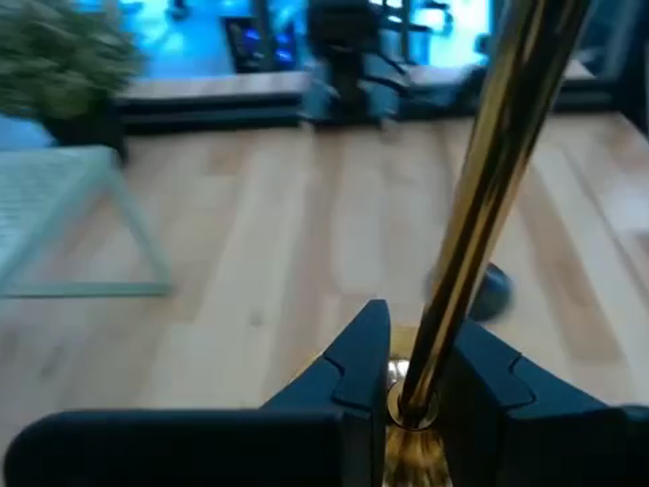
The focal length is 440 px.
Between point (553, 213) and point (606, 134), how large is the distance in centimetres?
18.9

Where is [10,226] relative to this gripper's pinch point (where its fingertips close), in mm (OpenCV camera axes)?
(-203, -30, 165)

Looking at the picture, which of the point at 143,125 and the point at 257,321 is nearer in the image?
the point at 257,321

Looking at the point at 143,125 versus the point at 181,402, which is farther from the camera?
the point at 143,125

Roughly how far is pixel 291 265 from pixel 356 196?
0.119m

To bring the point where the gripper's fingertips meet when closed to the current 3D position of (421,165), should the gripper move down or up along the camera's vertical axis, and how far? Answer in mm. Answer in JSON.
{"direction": "up", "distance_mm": 112}

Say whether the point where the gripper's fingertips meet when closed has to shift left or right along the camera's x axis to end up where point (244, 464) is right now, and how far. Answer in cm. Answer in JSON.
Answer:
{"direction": "left", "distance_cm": 2.8}

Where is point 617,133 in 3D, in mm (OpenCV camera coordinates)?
(369, -139, 516)

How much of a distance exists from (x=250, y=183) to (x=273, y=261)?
142 mm

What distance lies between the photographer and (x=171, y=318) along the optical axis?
1.271 feet

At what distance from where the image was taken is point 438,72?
2.190ft

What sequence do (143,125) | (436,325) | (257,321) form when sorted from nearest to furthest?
(436,325), (257,321), (143,125)

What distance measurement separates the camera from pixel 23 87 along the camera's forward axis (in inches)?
18.14

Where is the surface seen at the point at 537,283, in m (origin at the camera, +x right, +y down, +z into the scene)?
(0.183, 0.034, 0.359)

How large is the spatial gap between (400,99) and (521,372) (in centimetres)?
57.3

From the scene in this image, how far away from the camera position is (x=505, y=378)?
0.064m

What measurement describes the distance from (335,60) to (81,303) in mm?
389

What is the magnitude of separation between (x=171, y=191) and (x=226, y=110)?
17.6 centimetres

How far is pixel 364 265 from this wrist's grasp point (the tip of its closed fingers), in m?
0.296

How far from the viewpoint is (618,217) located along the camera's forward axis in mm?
405

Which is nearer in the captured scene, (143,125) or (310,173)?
(310,173)

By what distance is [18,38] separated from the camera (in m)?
0.443

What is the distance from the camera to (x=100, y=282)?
432 mm

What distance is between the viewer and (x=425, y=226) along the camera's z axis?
43.2 cm

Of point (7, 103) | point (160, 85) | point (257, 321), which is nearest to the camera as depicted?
point (257, 321)

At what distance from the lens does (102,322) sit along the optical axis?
1.295 ft

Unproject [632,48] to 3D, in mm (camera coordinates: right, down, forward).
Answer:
(382, -244, 507)
